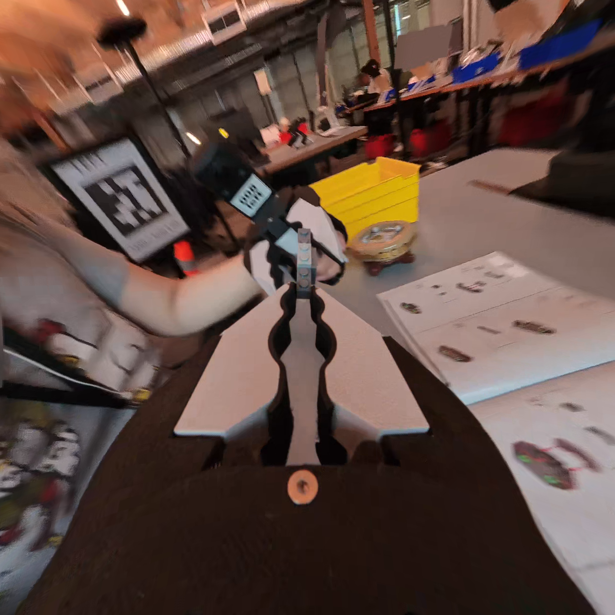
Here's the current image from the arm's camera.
> I'd like to know how much farther the spot at (x=361, y=115) is than the spot at (x=283, y=298) from where the camera is. [centimeters] Digits only.
479
> What's the depth of the spot at (x=35, y=37) in this frame, in centimeters? Digits only.
412
> Please report the distance between the lens and the spot at (x=241, y=249). [centimeters] Digits only.
286
